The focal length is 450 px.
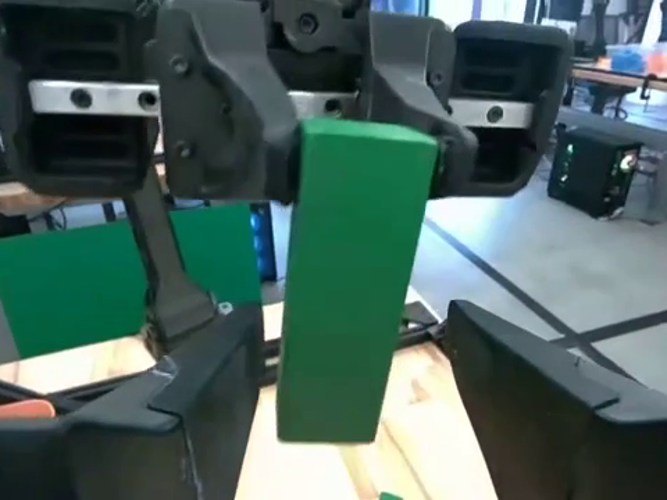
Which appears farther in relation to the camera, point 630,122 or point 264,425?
point 630,122

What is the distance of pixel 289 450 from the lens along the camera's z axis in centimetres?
53.9

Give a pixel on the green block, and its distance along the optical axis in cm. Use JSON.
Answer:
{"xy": [348, 278], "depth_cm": 9.2}

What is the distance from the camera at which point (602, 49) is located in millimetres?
3407

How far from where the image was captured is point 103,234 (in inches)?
55.30

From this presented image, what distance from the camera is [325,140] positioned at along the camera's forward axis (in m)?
0.08

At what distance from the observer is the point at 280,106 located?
0.10 metres

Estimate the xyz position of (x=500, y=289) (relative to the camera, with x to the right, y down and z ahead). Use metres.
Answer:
(0.858, 0.203, 2.340)

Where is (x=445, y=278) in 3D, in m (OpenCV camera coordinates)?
(0.599, 0.152, 2.449)

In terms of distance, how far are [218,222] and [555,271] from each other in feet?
6.08

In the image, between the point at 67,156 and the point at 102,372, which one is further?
the point at 102,372

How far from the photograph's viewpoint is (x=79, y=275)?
1.41m

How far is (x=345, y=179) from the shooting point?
0.08 m

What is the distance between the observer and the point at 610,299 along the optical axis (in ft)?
7.35

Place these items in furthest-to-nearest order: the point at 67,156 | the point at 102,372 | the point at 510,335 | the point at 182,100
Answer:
the point at 102,372 > the point at 67,156 > the point at 182,100 > the point at 510,335

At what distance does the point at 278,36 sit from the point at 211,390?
124 millimetres

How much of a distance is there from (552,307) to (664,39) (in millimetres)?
2019

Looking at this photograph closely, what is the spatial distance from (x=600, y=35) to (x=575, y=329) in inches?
106.08
